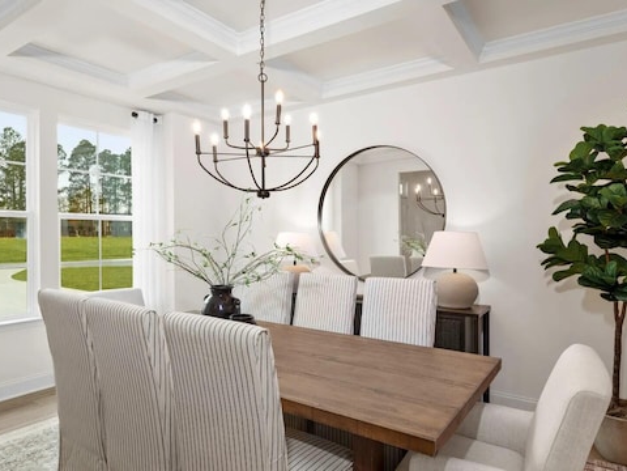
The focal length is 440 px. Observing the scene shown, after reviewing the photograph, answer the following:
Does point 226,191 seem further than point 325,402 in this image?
Yes

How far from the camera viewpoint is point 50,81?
11.5 ft

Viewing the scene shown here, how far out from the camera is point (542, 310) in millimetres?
3177

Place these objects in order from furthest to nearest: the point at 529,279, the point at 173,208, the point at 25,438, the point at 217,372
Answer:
the point at 173,208
the point at 529,279
the point at 25,438
the point at 217,372

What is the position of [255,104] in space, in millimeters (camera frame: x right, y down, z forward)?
(-594, -1332, 4427)

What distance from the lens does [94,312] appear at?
1757mm

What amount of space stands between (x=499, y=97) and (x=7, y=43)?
3431 millimetres

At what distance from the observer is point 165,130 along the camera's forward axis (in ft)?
14.6

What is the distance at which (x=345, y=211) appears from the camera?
4.13 m

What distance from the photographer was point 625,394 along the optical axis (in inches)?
116

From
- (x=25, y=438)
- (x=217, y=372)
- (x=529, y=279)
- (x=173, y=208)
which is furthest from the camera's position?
(x=173, y=208)

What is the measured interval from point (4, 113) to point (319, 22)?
105 inches

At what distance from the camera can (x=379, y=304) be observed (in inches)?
106

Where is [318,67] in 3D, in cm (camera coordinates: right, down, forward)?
(3, -138, 360)

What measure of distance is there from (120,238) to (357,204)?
2322mm

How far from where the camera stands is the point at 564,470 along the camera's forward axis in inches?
47.1

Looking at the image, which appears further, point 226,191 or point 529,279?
point 226,191

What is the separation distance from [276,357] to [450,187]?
2.18 meters

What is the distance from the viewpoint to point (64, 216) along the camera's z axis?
3801 mm

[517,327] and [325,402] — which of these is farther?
[517,327]

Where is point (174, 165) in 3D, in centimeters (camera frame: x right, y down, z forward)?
(-142, -71, 442)

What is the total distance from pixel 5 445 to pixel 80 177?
7.43 ft

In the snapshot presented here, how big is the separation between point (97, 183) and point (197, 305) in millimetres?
1617
